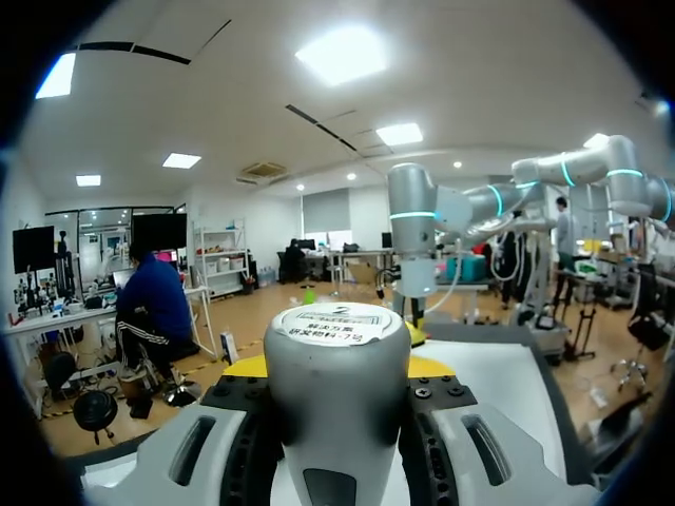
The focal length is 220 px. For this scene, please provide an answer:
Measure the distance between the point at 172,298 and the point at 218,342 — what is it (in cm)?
131.8

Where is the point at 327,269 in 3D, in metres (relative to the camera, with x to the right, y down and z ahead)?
(-0.368, 0.200, 5.319)

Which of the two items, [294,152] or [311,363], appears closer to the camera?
[311,363]

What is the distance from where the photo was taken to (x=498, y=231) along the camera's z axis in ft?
4.02

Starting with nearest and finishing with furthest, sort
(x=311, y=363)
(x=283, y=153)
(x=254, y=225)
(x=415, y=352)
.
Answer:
1. (x=311, y=363)
2. (x=415, y=352)
3. (x=283, y=153)
4. (x=254, y=225)

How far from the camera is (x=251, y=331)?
2602mm

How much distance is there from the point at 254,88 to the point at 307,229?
173.62 inches

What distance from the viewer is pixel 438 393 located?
0.07m

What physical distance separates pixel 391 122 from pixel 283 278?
4.53 metres

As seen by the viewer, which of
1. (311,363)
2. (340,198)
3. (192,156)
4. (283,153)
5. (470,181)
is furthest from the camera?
(340,198)

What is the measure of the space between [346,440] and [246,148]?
12.111ft

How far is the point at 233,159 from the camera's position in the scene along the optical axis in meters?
3.25

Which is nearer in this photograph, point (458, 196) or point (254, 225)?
point (458, 196)

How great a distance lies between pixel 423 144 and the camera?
3.25 m

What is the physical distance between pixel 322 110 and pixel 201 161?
2.30 metres

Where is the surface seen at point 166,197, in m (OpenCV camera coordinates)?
(-4.330, -1.554, 4.041)

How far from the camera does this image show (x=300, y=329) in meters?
0.07

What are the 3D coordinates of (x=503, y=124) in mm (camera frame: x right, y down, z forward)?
(2275, -1931, 2099)

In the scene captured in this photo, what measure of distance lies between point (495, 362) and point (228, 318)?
3.43 meters

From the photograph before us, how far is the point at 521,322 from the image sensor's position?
5.433 feet

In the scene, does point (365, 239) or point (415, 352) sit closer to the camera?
point (415, 352)

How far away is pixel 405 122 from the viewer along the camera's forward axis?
8.315 feet

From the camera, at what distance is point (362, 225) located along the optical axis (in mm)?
5506
